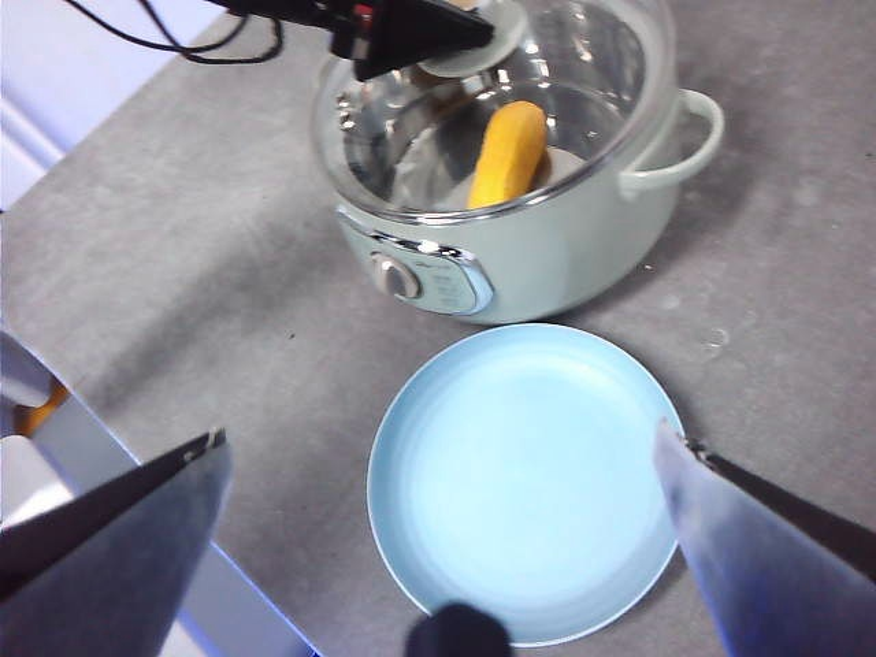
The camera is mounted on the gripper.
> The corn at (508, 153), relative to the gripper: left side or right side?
right
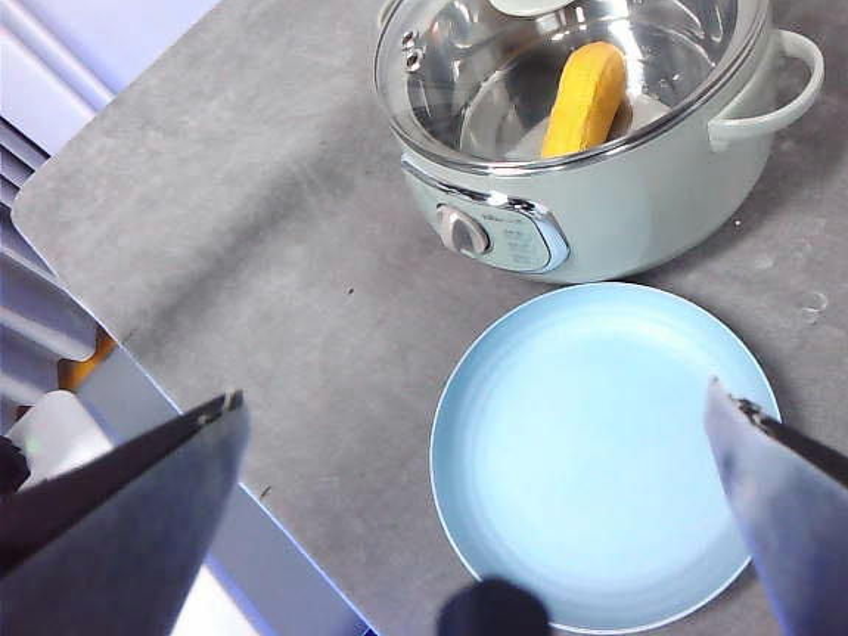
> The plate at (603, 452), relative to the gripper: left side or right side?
right
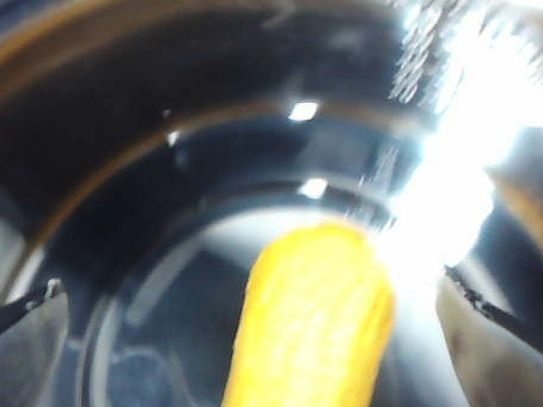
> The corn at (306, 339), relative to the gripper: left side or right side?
right
